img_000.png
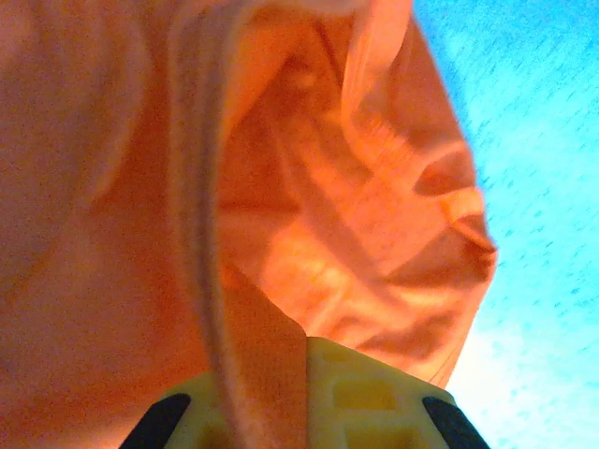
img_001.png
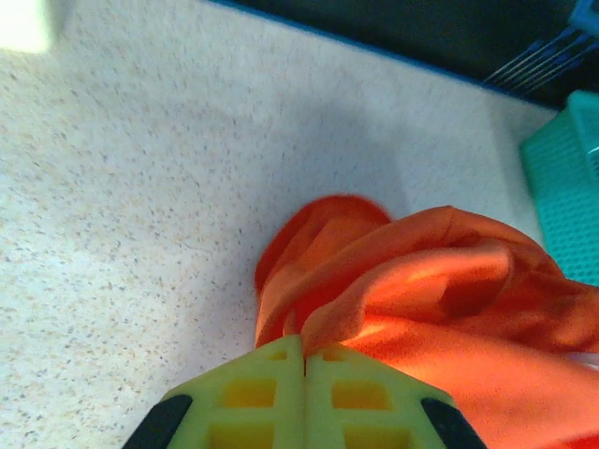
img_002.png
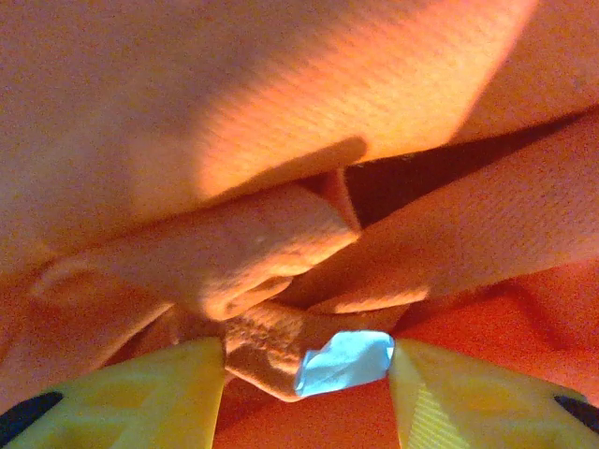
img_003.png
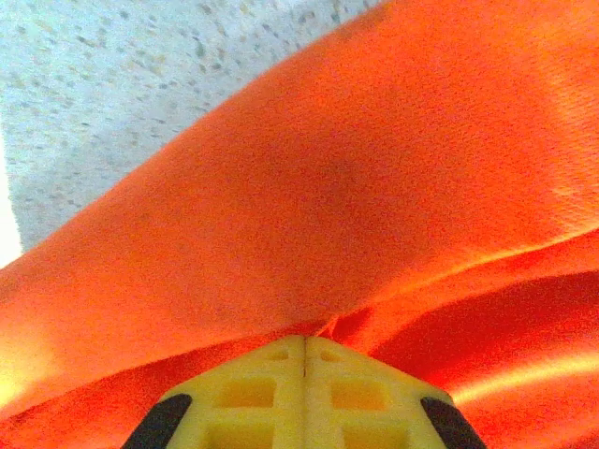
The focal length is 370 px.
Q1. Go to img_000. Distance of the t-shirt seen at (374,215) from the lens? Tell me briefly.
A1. Estimated at 21.4 centimeters.

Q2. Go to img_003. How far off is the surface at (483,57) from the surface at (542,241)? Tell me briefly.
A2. They're about 5.1 centimeters apart.

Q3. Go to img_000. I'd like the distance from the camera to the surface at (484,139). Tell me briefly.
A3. It's about 24.8 centimeters away.

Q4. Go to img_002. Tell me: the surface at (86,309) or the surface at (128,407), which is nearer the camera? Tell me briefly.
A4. The nearer one is the surface at (128,407).

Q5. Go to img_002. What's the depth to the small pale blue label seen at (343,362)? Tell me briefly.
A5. I'd estimate 9.1 centimeters.

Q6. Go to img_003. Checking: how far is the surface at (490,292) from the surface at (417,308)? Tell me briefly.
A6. 2.3 centimeters or so.

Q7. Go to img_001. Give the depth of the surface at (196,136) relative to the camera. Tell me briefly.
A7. Its depth is about 36.4 centimeters.

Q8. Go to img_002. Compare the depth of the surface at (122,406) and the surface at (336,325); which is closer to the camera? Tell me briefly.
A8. Should be the surface at (122,406).

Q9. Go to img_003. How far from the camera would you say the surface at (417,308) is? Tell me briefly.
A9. It's 12.0 centimeters away.

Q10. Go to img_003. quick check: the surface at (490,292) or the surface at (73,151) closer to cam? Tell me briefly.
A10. That's the surface at (490,292).

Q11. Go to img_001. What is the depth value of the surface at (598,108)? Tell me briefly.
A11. I'd estimate 56.0 centimeters.

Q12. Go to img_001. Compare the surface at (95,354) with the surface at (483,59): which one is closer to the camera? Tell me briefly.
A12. Should be the surface at (95,354).

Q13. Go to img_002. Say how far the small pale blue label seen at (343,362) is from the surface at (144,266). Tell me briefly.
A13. Roughly 5.3 centimeters.

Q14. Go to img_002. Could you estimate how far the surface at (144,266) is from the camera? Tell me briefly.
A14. The depth is 7.7 centimeters.

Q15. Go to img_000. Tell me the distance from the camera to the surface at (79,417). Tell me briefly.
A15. The depth is 15.8 centimeters.

